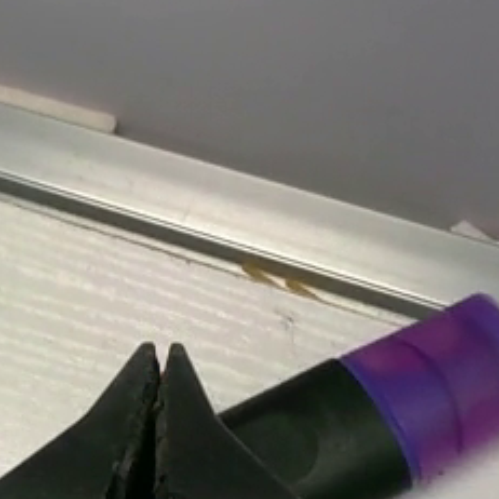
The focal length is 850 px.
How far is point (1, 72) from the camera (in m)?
0.22
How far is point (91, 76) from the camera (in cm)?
20.8
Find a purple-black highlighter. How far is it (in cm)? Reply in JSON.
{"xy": [370, 422], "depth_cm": 14.5}
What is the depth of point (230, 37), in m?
0.18
